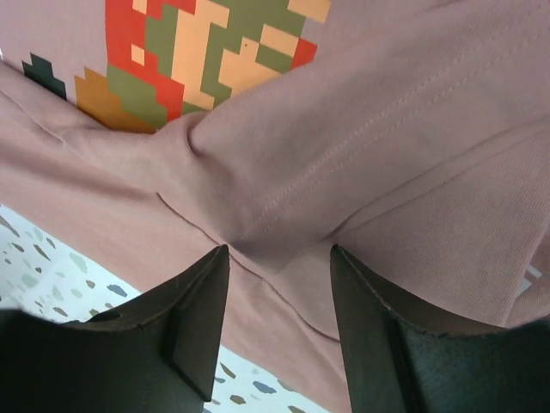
Q: How far are the fingers' ends from the shirt at (284, 172)?
Options: 4 centimeters | 6 centimeters
A: 4 centimeters
